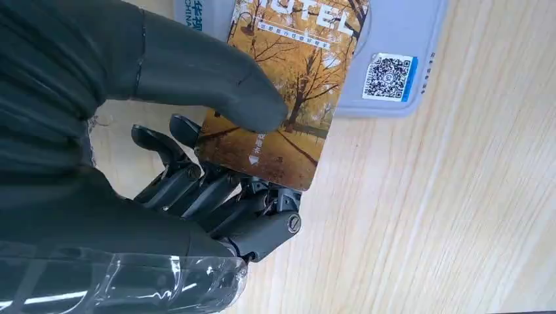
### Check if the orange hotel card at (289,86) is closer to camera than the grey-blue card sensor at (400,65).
yes

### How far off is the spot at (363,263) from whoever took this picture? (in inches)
Approximately 8.9 inches.

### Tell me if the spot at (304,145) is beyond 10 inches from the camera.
no

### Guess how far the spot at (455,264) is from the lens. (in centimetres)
It's about 24.6 centimetres away.

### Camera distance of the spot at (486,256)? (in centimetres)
About 24.8 centimetres from the camera.

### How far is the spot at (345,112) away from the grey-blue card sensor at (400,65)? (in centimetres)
Best guess: 3.7 centimetres.

